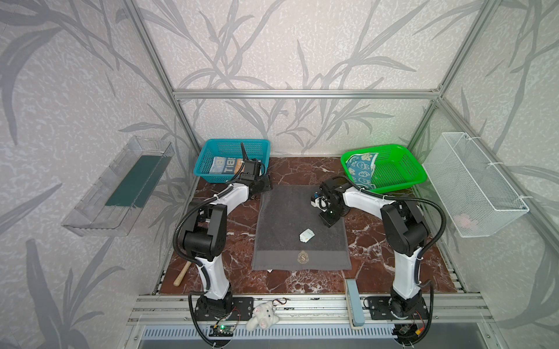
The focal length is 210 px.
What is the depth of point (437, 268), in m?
0.847
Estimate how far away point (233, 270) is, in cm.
84.1
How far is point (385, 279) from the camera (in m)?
0.822
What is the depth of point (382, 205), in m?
0.567
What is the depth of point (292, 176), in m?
1.157
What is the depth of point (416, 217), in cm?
54.7
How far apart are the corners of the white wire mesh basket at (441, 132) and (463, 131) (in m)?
0.091
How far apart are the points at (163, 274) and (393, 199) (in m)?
0.895
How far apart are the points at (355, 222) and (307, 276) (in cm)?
32.4
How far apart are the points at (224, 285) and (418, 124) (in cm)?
114.8
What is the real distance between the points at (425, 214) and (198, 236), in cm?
101.1
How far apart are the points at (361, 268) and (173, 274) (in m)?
0.738
